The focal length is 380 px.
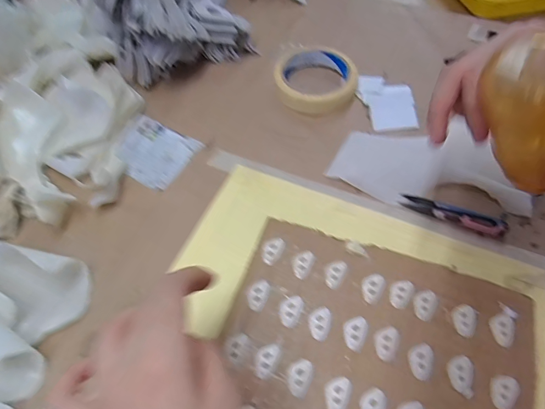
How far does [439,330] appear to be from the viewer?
0.297 m

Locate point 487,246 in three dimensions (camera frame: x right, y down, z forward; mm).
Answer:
(201, 39, 339)

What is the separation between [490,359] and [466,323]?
0.099 ft

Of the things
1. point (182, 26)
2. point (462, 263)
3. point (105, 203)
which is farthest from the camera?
point (182, 26)

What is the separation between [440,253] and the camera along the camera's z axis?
334 mm

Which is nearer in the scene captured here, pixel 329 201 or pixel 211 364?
pixel 211 364

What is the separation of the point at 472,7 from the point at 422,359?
561mm

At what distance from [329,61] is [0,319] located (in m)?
0.416

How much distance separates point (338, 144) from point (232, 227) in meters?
0.150

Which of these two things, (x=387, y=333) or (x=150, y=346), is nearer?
(x=150, y=346)

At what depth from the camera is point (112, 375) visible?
0.184 meters

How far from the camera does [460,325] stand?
0.297m

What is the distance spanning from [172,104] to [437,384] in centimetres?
38.9

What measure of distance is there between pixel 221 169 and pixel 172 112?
3.99 inches

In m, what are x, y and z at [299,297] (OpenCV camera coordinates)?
(0.023, 0.078, 0.317)

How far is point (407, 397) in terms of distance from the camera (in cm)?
27.3

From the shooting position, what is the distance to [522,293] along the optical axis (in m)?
0.314

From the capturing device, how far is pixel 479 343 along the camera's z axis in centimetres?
29.0

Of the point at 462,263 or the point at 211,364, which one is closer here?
the point at 211,364

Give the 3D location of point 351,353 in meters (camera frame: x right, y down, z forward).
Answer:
(0.062, 0.116, 0.292)

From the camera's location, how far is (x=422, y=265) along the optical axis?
0.327 m

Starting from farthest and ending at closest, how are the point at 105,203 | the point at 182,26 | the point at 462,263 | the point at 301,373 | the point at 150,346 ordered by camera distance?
the point at 182,26, the point at 105,203, the point at 462,263, the point at 301,373, the point at 150,346

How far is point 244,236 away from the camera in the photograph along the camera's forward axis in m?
0.352
